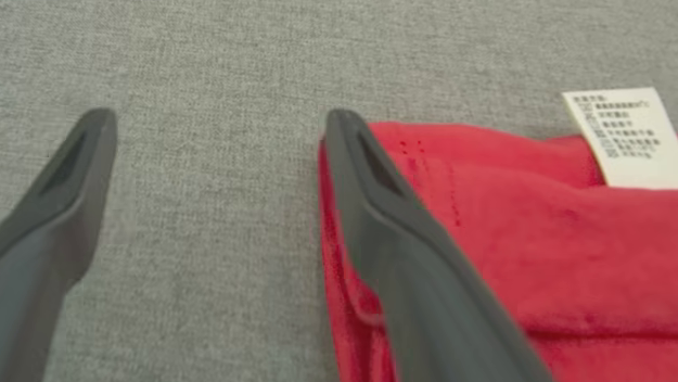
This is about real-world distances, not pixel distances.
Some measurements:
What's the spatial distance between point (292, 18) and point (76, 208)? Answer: Roughly 0.130 meters in a straight line.
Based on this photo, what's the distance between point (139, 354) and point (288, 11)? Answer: approx 0.124 meters
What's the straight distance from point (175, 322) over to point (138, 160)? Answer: It's about 0.046 meters.
